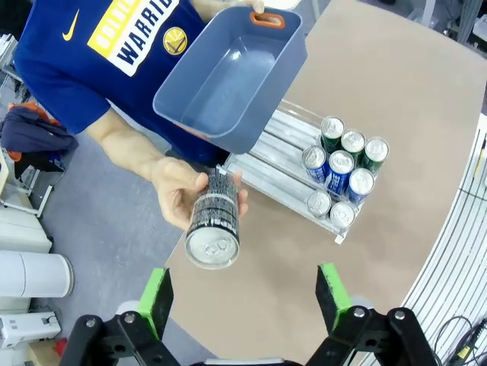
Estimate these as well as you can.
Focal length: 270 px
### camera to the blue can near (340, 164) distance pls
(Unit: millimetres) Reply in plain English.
The blue can near (340, 164) lies at roughly 531 millimeters from the camera.

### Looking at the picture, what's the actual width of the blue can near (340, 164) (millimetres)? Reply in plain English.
Measured across, the blue can near (340, 164) comes to 44 millimeters.

